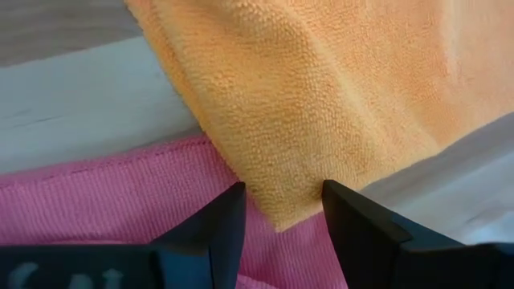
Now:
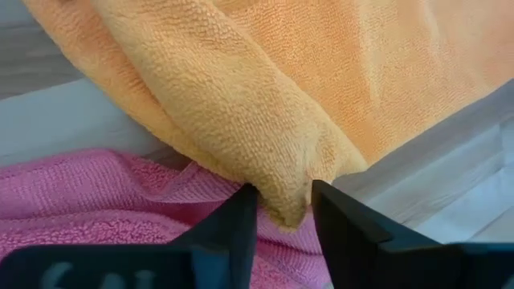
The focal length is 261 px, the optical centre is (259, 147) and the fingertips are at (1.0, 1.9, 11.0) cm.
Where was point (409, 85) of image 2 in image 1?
[492, 60]
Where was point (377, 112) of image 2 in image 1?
[454, 88]
